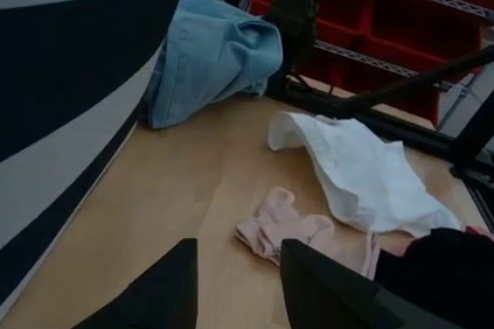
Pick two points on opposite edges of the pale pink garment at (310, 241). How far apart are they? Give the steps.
Actual size ~ 13.7 cm
Edges: (255, 213), (372, 274)
Apparent size = sqrt((372 - 255)**2 + (274 - 213)**2) = 132 px
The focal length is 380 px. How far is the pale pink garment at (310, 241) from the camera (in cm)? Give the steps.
Distance = focal length * actual size / apparent size = 380 * 13.7 / 132 = 39.4 cm
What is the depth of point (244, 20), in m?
0.555
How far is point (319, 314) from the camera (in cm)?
8.0
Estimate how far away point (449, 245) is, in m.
0.334
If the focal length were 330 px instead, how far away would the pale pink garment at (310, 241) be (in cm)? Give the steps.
Distance = focal length * actual size / apparent size = 330 * 13.7 / 132 = 34.2 cm
